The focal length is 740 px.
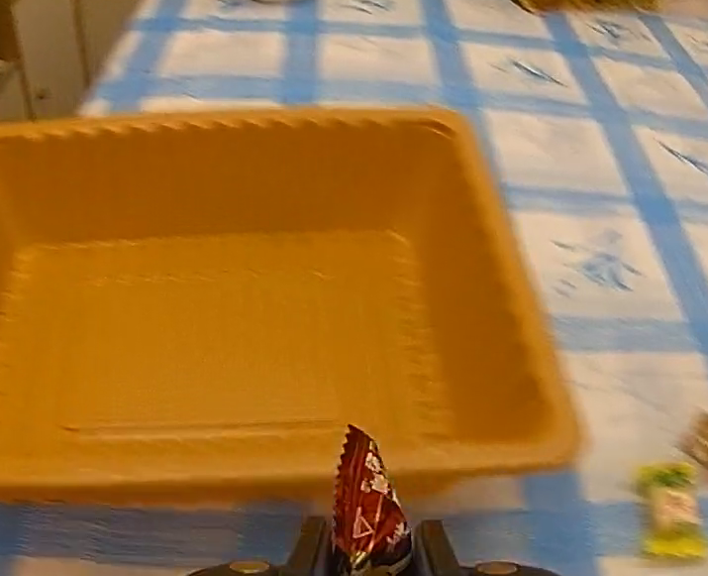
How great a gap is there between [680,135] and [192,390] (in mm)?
418

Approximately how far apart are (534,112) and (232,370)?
312 millimetres

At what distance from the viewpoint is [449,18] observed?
629 millimetres

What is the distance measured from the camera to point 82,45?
4.824ft

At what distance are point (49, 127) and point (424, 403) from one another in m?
0.237

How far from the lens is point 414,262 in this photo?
39.2cm

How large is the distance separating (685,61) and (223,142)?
48.2 centimetres

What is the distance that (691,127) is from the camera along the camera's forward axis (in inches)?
21.24

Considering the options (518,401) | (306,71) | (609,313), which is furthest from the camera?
(306,71)

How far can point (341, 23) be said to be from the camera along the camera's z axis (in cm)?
60.1

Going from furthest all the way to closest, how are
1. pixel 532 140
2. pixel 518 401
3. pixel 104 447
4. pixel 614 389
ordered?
pixel 532 140 > pixel 614 389 > pixel 104 447 > pixel 518 401

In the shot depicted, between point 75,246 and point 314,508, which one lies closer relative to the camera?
point 314,508

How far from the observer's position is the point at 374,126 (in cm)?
37.6

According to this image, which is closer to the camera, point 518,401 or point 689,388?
point 518,401

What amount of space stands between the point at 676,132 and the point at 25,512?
51.2cm

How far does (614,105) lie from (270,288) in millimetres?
335

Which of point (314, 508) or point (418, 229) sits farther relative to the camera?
point (418, 229)

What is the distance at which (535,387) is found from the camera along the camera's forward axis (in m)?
0.267

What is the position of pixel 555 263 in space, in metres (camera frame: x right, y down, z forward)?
(0.113, -0.015, 0.407)

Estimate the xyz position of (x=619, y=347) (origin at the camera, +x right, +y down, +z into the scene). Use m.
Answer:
(0.138, 0.029, 0.366)

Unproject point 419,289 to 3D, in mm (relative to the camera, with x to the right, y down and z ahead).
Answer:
(33, 1, 378)

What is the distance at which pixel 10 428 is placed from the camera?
1.001 ft

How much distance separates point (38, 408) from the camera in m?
0.314
